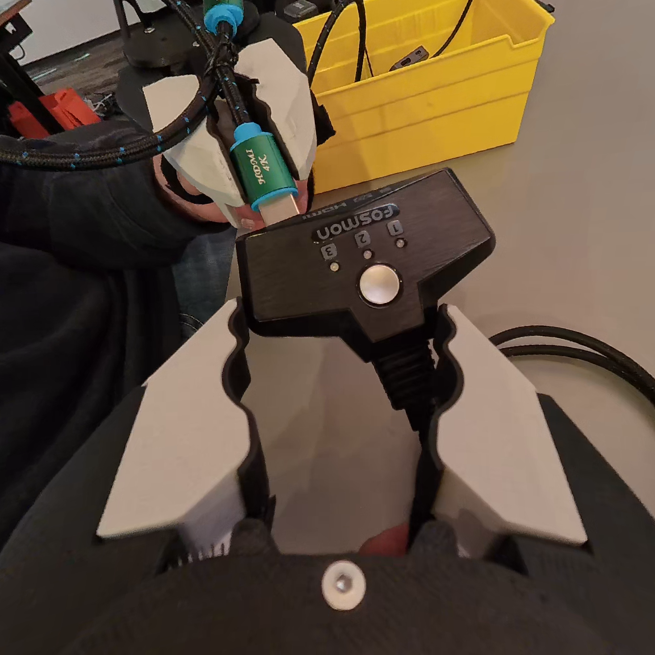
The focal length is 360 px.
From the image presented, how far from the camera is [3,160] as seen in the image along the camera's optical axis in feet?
0.403

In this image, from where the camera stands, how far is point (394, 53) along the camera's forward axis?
46.7 cm

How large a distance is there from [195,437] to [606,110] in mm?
494

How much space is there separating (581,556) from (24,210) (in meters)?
0.445

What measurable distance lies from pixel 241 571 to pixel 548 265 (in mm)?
309

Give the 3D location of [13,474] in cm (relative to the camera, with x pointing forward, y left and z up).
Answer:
(22.7, 19.1, -9.0)

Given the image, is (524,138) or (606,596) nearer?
(606,596)

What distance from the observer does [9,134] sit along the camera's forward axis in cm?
235.0

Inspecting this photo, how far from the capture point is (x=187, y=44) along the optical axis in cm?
19.0

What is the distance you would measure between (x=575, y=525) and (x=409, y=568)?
3.1 centimetres

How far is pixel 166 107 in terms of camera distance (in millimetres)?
170

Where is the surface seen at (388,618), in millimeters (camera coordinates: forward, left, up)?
(45, -8, -38)

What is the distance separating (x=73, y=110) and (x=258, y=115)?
10.469 feet

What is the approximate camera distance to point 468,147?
37.4cm

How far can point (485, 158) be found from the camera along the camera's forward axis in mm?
374

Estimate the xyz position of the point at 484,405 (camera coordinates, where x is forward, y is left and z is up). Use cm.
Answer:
(8.3, -3.8, -1.8)

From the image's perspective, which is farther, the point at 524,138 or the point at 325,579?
the point at 524,138

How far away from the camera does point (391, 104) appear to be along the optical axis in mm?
333

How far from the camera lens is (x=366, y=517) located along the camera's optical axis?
0.215 m
